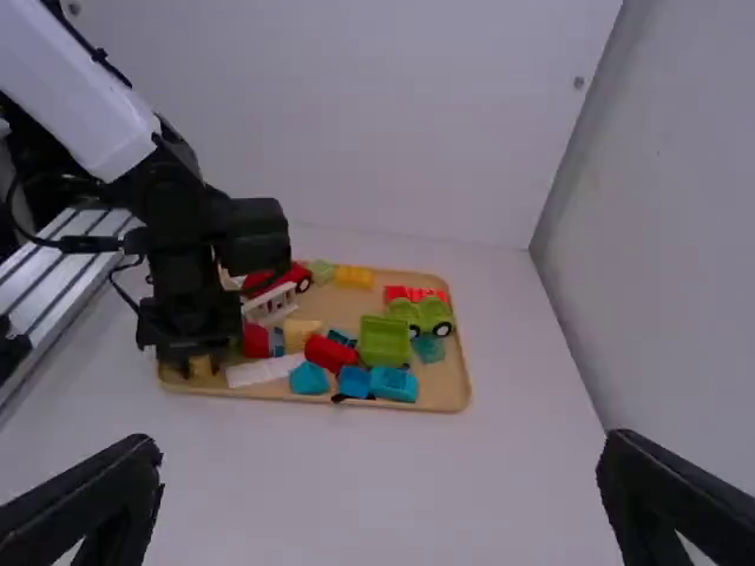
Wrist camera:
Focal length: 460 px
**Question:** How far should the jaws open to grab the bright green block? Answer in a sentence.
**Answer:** The bright green block has a width of 6.6 centimeters.

